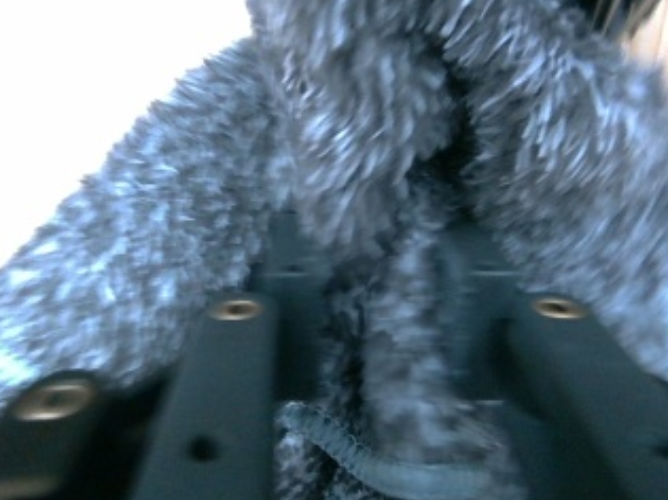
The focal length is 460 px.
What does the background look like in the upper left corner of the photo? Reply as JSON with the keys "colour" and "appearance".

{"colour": "white", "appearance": "plain and bright"}

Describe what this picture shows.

A blurry close-up shows fuzzy grey fabric bunched up around the dark fingers of a gripper.

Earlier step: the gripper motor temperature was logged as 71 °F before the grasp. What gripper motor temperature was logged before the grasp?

71 °F

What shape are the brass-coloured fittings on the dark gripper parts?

They are round, like small rings.

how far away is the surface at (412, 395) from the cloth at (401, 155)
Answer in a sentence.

The 3D distance between the cloth at (401, 155) and the surface at (412, 395) comes to 4.6 centimetres.

